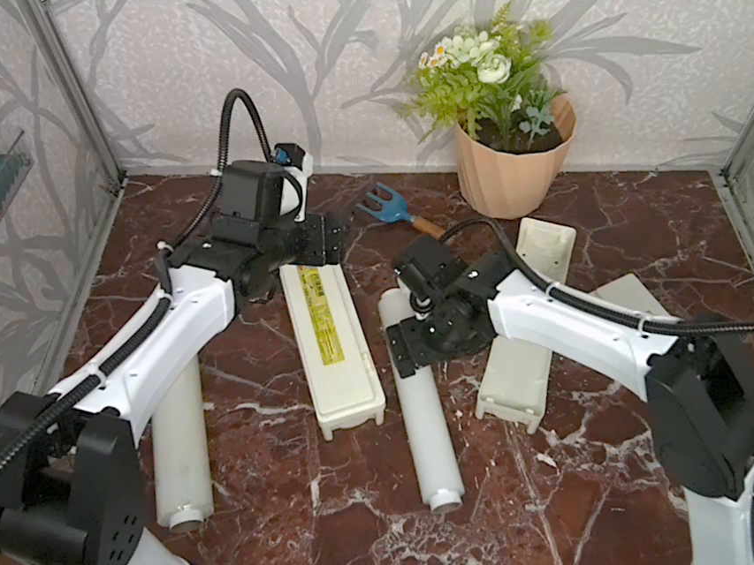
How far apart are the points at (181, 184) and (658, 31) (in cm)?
87.8
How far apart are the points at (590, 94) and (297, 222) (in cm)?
64.2
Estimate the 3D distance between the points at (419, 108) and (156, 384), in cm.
67.4
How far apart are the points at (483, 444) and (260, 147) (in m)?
0.501
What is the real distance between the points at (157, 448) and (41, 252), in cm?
39.8
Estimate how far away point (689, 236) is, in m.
1.135
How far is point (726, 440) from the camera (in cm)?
51.4
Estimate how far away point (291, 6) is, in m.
1.016
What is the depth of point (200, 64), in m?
1.095
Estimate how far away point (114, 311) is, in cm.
103.8
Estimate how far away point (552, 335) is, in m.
0.604
